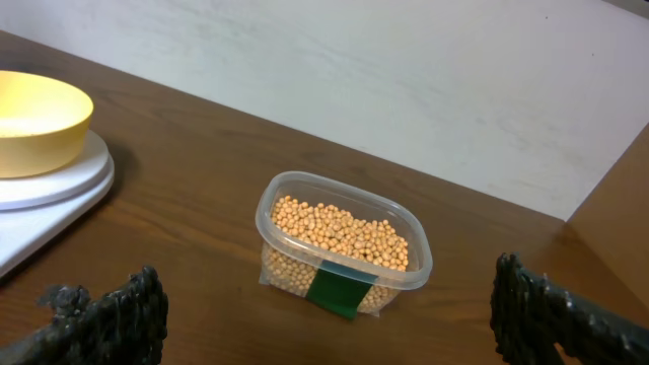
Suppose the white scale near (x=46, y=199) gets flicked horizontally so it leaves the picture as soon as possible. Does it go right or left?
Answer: left
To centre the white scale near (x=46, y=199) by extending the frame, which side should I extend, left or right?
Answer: left
